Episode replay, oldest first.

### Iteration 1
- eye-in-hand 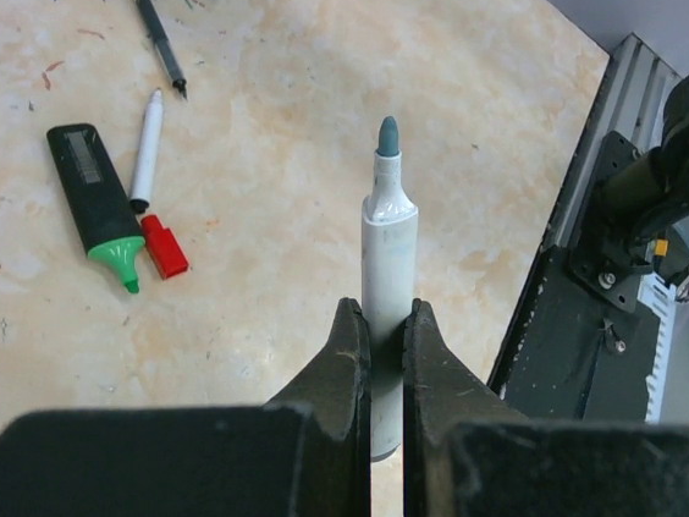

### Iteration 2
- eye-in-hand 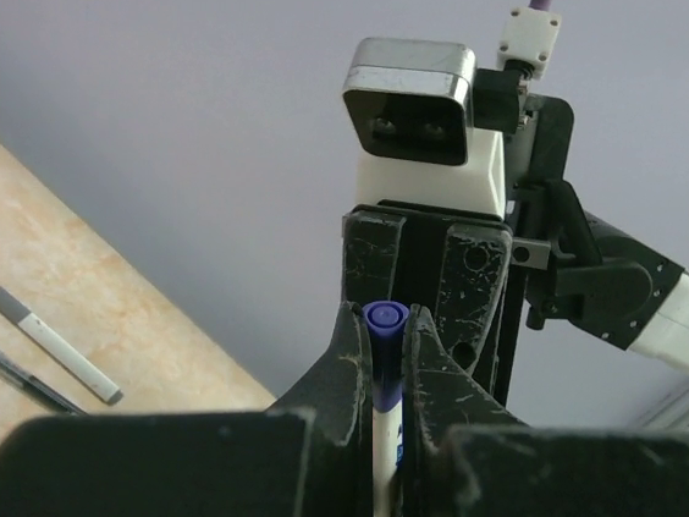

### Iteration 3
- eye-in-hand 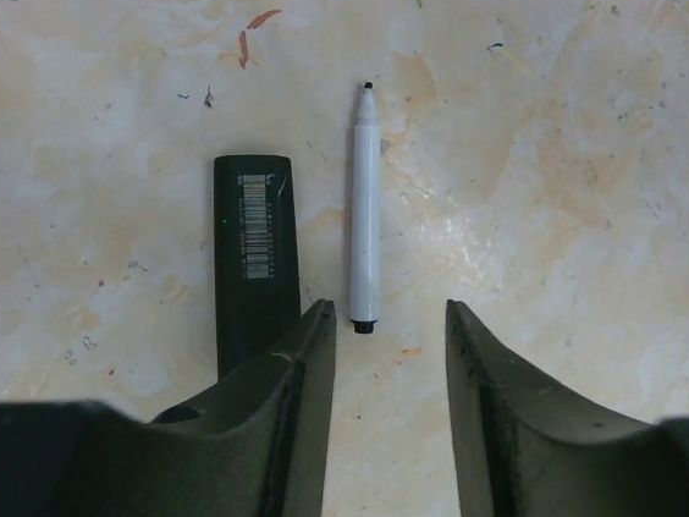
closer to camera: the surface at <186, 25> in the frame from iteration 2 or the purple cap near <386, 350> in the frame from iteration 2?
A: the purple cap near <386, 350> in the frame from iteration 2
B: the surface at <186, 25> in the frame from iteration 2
A
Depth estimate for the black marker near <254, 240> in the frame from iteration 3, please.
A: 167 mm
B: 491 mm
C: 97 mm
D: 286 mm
A
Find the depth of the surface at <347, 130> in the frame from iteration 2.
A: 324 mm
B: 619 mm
B
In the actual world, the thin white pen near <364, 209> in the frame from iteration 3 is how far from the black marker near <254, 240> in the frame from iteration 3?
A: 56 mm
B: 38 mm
B
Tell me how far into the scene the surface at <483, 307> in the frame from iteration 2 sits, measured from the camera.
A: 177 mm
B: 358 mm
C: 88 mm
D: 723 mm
A
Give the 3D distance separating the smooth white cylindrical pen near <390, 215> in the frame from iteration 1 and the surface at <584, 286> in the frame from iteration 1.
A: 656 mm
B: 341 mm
B
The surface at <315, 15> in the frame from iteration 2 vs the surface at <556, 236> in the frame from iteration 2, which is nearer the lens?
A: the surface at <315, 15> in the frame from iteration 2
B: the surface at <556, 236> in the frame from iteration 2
B
